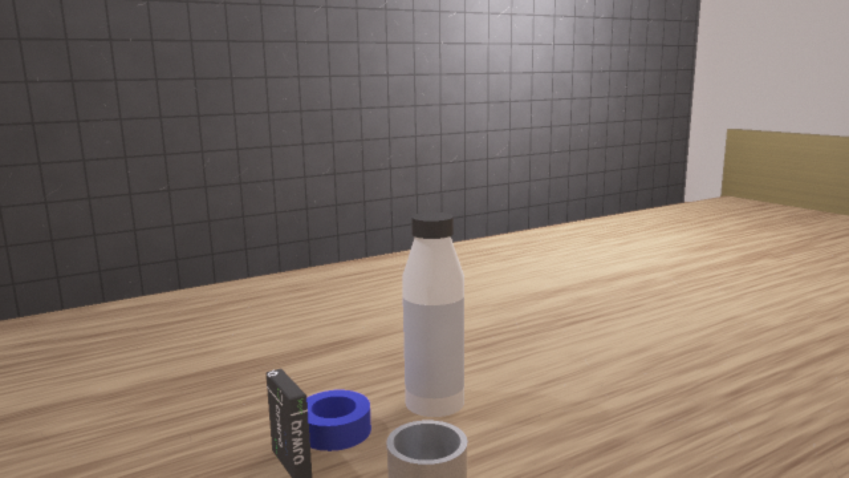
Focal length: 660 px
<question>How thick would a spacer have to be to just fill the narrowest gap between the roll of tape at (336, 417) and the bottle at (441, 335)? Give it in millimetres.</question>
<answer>~34 millimetres</answer>
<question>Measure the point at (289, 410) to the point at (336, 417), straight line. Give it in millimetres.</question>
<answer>~93 millimetres</answer>
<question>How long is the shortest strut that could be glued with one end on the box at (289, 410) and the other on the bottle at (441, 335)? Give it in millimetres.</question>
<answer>~95 millimetres</answer>
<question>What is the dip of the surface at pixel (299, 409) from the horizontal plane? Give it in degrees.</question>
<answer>~90°</answer>
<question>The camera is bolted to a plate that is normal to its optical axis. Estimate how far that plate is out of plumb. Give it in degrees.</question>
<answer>~14°</answer>
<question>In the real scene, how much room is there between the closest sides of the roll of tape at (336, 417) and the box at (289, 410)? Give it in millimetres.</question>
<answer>~10 millimetres</answer>
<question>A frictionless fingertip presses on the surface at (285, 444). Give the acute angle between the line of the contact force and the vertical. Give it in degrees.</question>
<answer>~90°</answer>
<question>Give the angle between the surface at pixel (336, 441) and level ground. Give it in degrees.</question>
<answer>~90°</answer>
